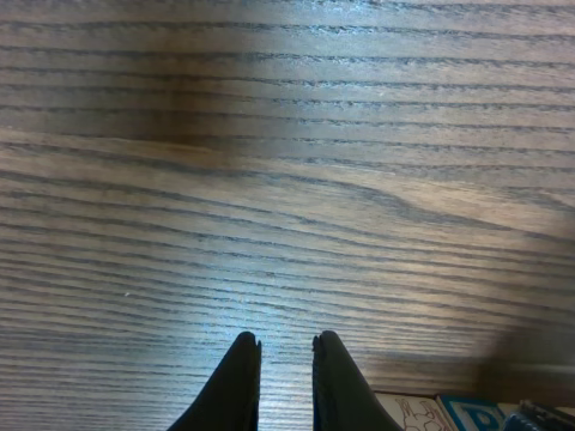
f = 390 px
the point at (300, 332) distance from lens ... 15 cm
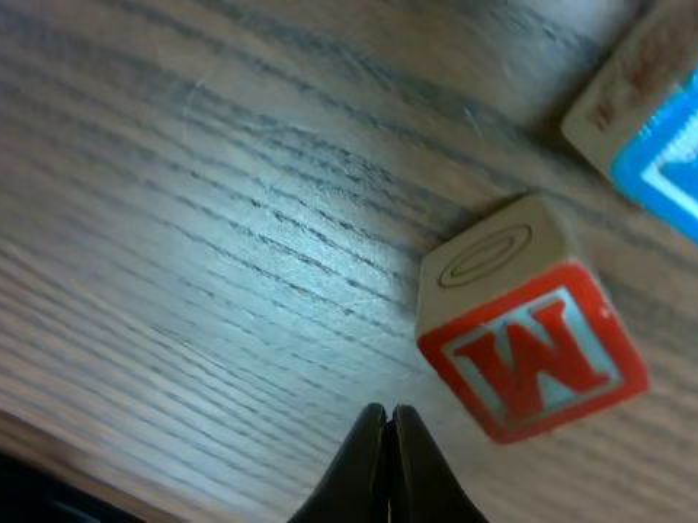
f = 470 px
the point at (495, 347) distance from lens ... 8 cm
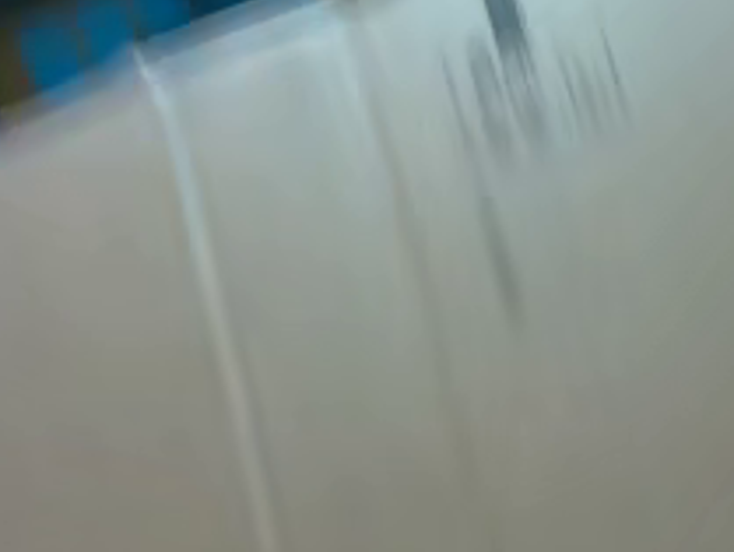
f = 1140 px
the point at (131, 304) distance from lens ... 79 cm
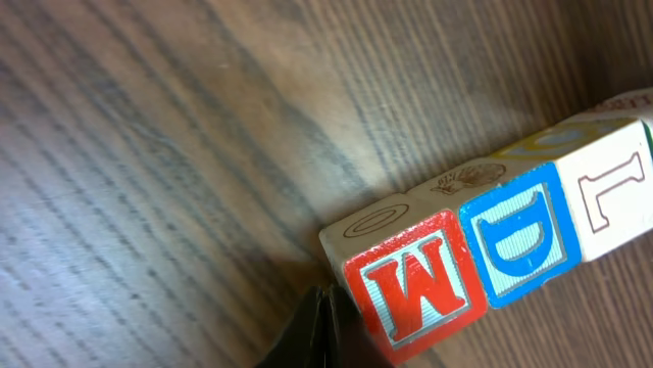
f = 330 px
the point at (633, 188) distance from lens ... 9 cm
